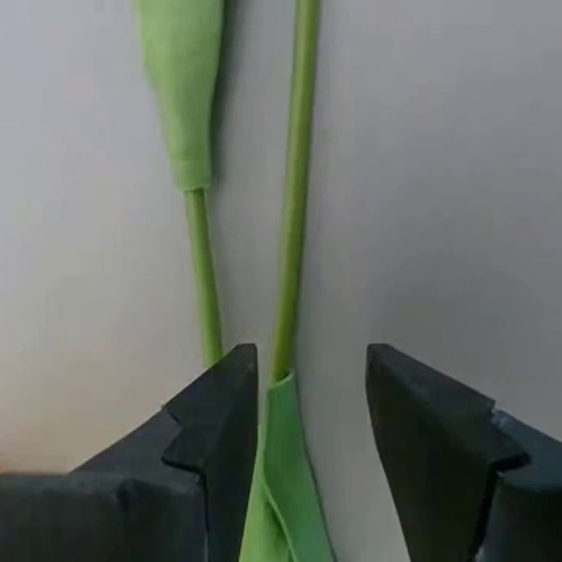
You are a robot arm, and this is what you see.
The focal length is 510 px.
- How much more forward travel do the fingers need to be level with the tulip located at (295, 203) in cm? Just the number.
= 1.6
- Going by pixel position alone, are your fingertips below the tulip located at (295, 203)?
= yes
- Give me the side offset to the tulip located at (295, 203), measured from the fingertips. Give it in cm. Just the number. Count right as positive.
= -0.5
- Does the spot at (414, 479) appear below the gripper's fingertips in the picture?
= yes
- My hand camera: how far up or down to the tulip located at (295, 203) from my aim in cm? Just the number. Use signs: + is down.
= -3.4
